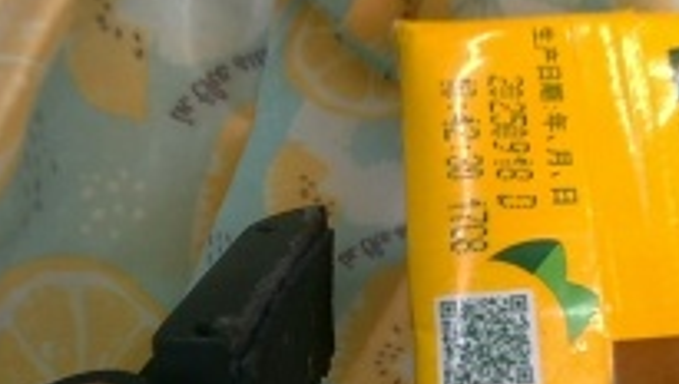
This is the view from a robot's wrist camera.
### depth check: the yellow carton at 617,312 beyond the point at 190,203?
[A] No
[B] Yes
[A]

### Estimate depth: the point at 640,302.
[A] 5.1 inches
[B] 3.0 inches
[B]

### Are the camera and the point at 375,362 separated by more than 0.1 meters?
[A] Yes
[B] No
[A]

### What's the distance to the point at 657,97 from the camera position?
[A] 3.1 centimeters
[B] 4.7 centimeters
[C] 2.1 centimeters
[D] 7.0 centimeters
[D]

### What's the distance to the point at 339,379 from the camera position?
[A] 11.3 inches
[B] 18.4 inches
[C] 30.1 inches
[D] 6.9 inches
[D]

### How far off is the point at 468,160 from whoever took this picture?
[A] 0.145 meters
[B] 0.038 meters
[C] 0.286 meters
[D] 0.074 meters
[D]

